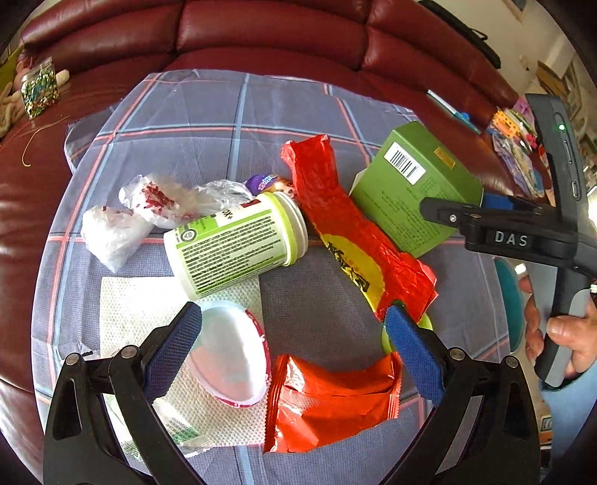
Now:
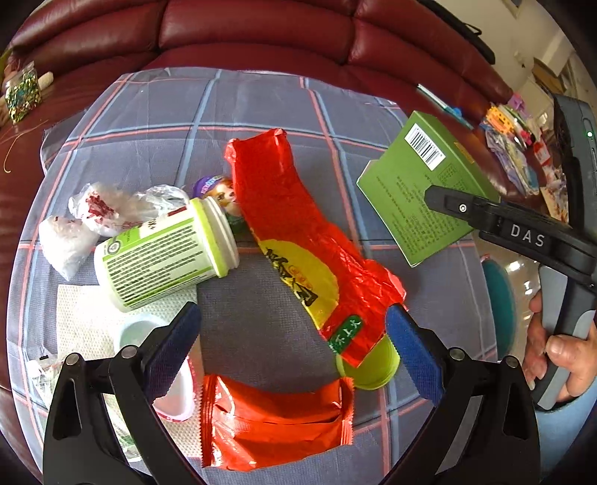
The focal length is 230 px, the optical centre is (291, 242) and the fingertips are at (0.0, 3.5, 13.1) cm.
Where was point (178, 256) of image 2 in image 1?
[258, 244]
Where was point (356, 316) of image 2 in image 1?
[399, 300]
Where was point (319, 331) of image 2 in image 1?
[375, 313]
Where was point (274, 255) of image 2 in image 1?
[333, 247]
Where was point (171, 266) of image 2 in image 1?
[251, 253]
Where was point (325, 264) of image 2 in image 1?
[370, 257]
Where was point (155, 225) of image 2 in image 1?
[232, 215]
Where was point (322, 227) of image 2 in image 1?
[364, 224]
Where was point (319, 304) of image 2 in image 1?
[372, 290]
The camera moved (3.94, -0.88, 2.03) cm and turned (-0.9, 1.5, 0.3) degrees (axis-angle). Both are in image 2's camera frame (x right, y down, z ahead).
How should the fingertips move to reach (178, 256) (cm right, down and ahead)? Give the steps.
Match in image 1: (258, 244)
Lens distortion: too large to triangulate
Estimated depth ≈ 11.7 cm
Right of the camera ≈ -6.3 cm
Down from the camera ≈ 0.8 cm
From the fingertips = (right, down, depth) - fingertips = (-6.3, 0.8, 11.7) - (0.0, 3.5, 13.1) = (-6.3, -2.7, -1.4) cm
Between the fingers? no
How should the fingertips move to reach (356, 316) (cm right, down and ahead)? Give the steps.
Match in image 1: (399, 300)
Lens distortion: too large to triangulate
Estimated depth ≈ 16.4 cm
Right of the camera ≈ 5.0 cm
Down from the camera ≈ 5.7 cm
From the fingertips = (right, down, depth) - fingertips = (5.0, 5.7, 16.4) - (0.0, 3.5, 13.1) = (5.0, 2.2, 3.3) cm
Between the fingers? no
